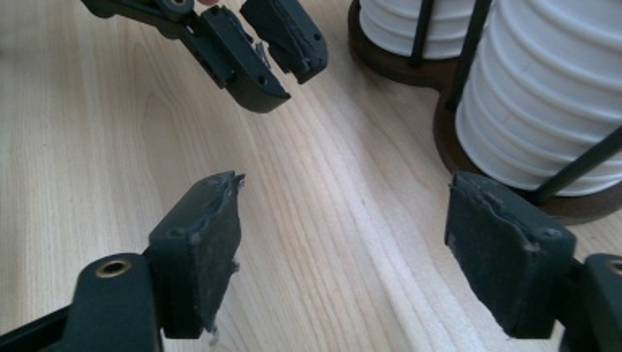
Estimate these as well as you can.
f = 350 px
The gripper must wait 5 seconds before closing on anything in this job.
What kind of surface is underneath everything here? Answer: It is a light wooden surface with visible grain.
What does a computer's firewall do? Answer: It filters network traffic to block unwanted connections.
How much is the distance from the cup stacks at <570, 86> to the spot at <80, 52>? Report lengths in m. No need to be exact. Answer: About 0.32m.
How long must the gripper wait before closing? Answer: It must wait 5 seconds before closing.
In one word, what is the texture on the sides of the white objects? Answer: Ribbed
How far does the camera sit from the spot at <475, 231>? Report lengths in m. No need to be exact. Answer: About 0.08m.
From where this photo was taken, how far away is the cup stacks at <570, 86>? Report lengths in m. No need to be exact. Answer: About 0.11m.
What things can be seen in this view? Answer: Black gripper jaws, white round stacks, a dark holder
